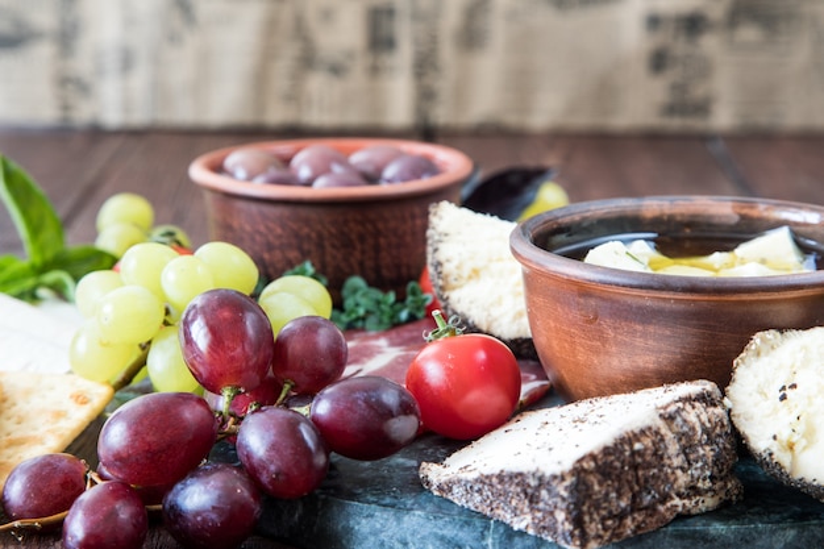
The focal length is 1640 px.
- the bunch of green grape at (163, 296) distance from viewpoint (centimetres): 51.6
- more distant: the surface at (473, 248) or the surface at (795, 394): surface at (473, 248)
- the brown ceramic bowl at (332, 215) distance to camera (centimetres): 59.1
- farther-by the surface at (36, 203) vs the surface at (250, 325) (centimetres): 17.8
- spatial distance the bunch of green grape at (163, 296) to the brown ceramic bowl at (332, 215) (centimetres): 9.4
